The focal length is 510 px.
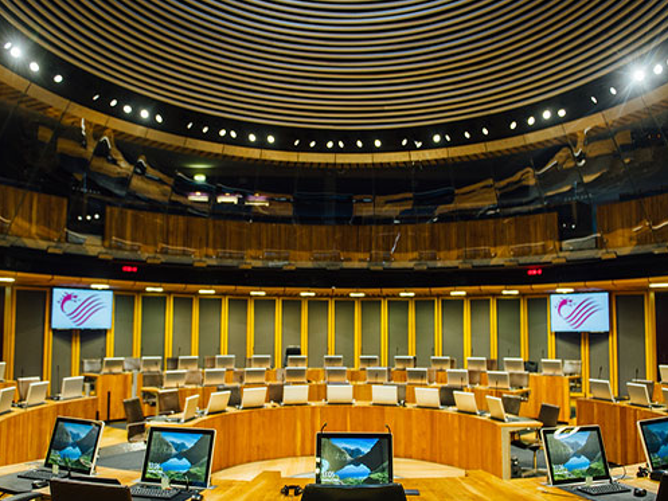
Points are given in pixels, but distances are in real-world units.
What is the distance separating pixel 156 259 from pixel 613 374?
36.0 feet

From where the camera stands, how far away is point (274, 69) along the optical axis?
1107 cm

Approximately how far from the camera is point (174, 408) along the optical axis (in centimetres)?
780

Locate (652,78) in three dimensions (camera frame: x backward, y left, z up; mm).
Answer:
(-9121, -5587, 3003)

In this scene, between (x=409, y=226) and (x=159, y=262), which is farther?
(x=409, y=226)

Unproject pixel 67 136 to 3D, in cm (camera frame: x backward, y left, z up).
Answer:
(-1087, 552, 235)

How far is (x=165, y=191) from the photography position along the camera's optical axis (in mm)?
13411

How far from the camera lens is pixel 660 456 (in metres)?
3.99

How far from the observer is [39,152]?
10.5 metres

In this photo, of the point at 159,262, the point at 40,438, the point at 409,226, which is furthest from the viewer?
the point at 409,226

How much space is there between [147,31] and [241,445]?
7414 mm

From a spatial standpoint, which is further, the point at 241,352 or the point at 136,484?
the point at 241,352

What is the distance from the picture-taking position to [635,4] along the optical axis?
8448 mm

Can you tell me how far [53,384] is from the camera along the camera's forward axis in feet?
39.2

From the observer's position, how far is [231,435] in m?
7.47

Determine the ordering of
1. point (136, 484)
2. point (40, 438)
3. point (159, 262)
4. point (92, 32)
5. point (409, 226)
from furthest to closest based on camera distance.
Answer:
point (409, 226)
point (159, 262)
point (92, 32)
point (40, 438)
point (136, 484)

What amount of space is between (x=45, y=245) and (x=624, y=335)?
12.7 metres

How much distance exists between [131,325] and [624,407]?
37.2 ft

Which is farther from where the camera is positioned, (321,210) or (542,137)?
(321,210)

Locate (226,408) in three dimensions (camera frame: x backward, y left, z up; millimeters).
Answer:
(-7730, 1640, -2426)

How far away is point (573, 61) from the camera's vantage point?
981cm

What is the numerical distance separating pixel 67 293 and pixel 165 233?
2760mm

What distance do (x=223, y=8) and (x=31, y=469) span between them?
845 centimetres
